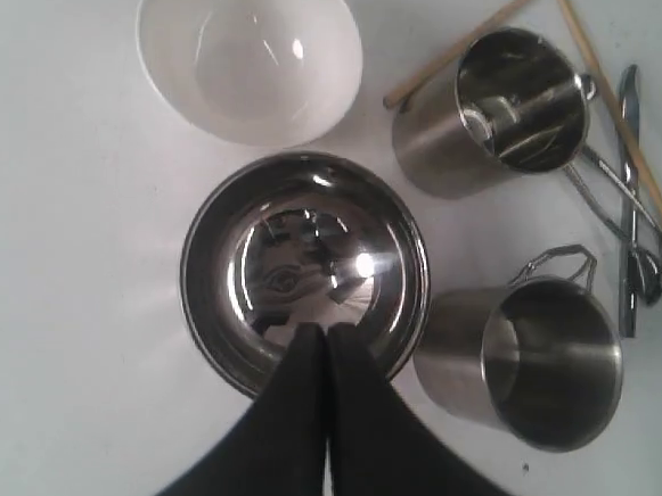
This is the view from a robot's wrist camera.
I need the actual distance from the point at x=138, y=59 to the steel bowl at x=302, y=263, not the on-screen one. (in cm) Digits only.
15.2
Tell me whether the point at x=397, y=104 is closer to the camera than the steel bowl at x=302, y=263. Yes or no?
No.
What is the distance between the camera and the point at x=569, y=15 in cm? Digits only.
42.0
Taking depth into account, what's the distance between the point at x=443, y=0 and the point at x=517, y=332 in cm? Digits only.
23.0
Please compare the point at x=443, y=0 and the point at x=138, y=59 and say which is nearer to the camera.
point at x=138, y=59
